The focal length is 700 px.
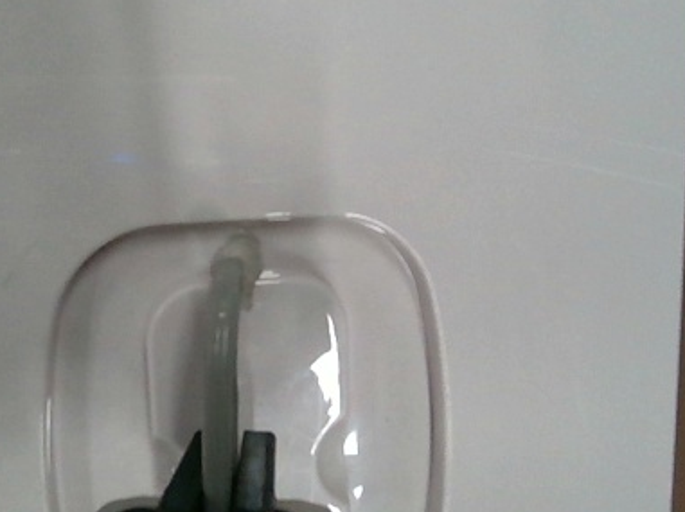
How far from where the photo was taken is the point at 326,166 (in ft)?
0.522

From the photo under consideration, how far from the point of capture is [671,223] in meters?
0.189

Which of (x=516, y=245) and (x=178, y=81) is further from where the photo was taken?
(x=516, y=245)

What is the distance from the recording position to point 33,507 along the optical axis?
15.5 centimetres

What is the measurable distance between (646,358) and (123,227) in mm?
140

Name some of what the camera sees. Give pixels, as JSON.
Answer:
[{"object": "clear handle", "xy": [227, 336]}]

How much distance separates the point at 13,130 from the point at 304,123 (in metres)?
0.063

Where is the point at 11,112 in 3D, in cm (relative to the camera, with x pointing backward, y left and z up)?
(-14.1, 7.1, 3.1)

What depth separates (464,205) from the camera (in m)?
0.170

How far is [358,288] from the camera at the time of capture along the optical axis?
0.169 metres

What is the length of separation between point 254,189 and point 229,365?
0.131ft

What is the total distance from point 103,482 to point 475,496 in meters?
0.094

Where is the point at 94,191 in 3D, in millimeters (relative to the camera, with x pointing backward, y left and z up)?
(-146, 54, 14)

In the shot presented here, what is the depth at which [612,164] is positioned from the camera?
0.595 feet

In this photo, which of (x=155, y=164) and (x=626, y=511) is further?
(x=626, y=511)

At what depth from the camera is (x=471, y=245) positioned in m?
0.173

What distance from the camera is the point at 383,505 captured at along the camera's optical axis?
181mm

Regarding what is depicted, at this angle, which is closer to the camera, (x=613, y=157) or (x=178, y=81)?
(x=178, y=81)
